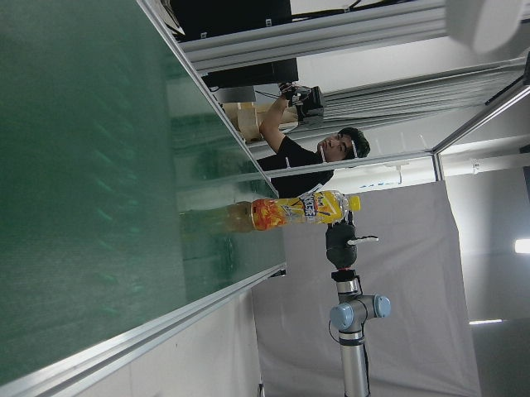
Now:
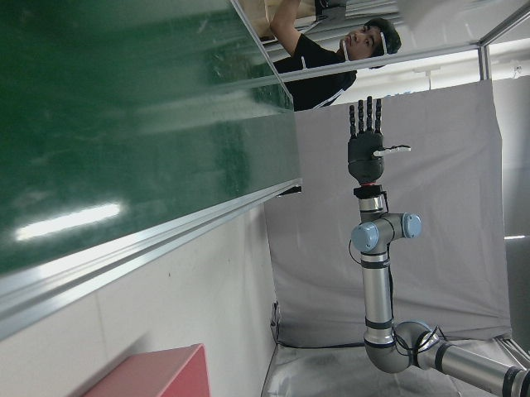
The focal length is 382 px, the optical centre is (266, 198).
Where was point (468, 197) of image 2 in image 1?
[433, 281]
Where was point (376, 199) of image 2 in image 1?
[351, 282]
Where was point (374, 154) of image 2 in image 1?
[348, 242]
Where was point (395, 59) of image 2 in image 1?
[365, 162]
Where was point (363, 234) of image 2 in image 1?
[340, 314]
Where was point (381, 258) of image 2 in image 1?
[356, 336]
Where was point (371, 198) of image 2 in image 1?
[347, 282]
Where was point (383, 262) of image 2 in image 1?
[358, 340]
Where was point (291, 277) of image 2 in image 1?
[275, 357]
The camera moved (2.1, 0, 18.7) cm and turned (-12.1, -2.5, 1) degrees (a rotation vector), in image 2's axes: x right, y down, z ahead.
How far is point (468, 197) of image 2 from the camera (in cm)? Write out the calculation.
Match in image 1: (433, 281)
Lens distortion: small
Without the rotation = (433, 281) rotated by (12.1, 2.5, -1) degrees = (450, 197)
Disparity in x = 450 - 468 = -18 px
Pixels from centre = 450 - 266 = 184 px
Depth = (focal length * move right - pixels from centre * move ahead) / disparity = (382 * 2.1 - 184 * 18.7) / (-18) = (802.2 - 3440.8) / (-18) = -2638.6 / (-18) = 146.6 cm
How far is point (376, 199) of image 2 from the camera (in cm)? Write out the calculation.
Match in image 1: (351, 282)
Lens distortion: small
Without the rotation = (351, 282) rotated by (12.1, 2.5, -1) degrees = (367, 199)
Disparity in x = 367 - 376 = -9 px, too small to triangulate
Estimated depth ≈ 117.3 cm
